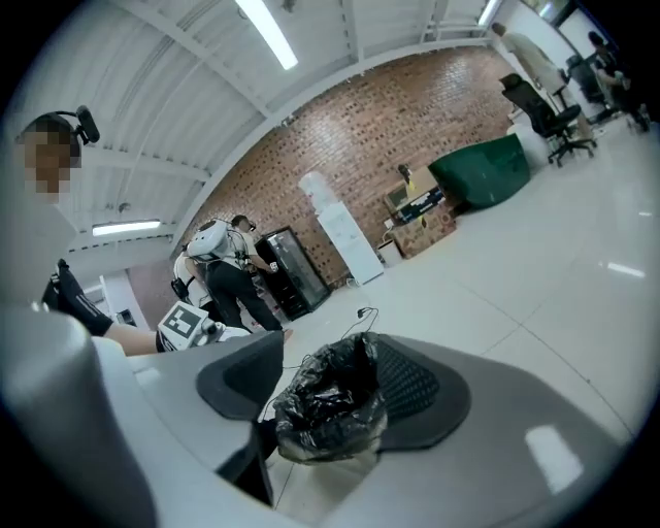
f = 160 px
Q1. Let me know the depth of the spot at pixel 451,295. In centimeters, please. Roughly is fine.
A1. 64 centimeters

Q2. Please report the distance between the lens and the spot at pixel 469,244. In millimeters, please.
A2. 890 millimeters

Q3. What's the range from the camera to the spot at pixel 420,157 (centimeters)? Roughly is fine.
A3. 157 centimeters

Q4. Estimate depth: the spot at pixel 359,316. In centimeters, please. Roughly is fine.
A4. 97 centimeters

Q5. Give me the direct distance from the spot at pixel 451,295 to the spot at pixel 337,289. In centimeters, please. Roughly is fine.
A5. 151 centimeters

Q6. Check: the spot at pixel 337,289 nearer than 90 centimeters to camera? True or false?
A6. False

